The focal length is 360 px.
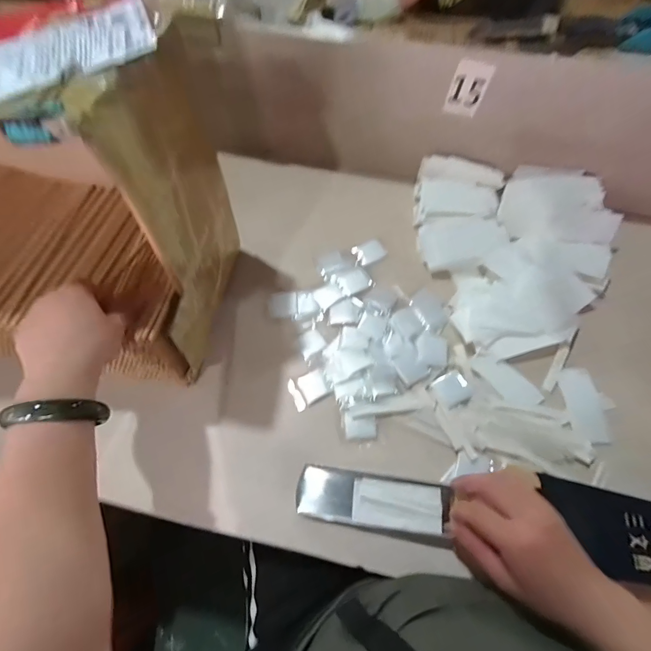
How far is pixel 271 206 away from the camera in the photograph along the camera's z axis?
76.2cm

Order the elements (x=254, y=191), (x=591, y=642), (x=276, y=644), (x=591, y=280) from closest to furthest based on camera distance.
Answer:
(x=591, y=642), (x=276, y=644), (x=591, y=280), (x=254, y=191)

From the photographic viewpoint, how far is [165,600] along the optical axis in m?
0.865

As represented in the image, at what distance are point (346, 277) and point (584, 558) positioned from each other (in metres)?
0.425

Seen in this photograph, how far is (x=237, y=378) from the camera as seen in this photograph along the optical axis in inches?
19.45

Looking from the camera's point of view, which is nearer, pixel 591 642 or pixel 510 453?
pixel 591 642

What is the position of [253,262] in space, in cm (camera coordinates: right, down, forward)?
(-11.4, -10.0, 56.4)

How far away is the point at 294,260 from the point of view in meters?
0.804

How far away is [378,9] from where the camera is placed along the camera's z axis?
0.865 m

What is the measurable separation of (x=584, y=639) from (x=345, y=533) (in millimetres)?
224

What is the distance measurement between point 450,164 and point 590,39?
0.589m

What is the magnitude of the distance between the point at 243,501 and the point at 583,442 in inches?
16.35

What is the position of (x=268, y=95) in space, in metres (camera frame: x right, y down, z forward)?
(-0.094, -0.381, 0.591)

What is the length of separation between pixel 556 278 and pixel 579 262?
1.62 inches

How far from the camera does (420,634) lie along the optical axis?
300 mm

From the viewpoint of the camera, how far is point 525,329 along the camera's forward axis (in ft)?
1.625

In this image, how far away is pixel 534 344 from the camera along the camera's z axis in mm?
490

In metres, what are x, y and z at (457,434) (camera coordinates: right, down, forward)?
(0.164, 0.134, 0.441)

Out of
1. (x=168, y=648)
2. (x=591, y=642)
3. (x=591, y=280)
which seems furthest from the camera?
(x=168, y=648)

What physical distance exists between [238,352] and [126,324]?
0.161m

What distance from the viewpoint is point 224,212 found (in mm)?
489

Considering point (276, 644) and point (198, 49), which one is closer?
point (276, 644)
